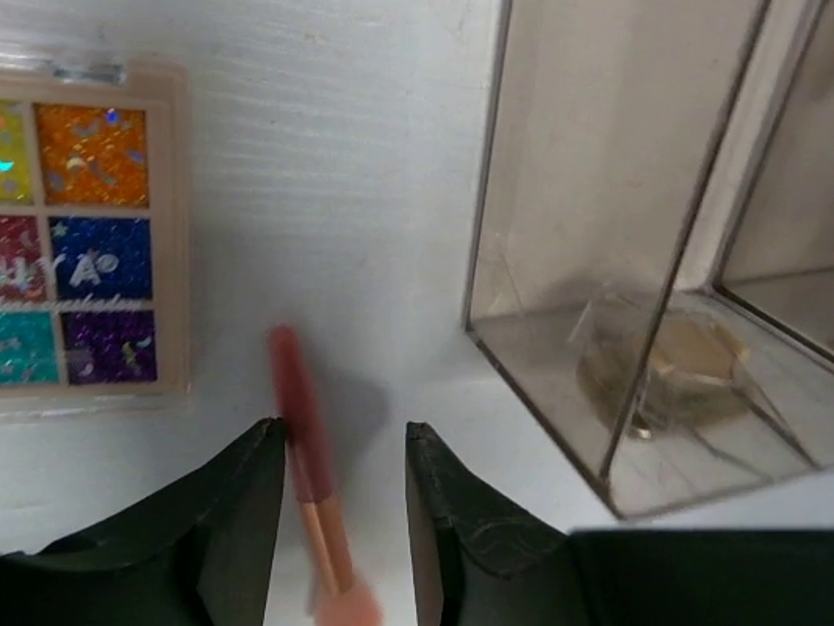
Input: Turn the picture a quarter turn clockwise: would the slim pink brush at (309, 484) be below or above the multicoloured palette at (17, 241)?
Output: below
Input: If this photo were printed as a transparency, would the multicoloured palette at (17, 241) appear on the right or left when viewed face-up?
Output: left
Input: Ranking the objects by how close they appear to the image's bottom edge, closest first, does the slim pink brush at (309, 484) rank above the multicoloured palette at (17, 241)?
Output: yes
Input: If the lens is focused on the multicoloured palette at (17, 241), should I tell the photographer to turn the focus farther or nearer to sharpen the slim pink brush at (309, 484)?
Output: farther
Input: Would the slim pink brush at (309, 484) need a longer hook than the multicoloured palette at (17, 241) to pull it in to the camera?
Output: yes
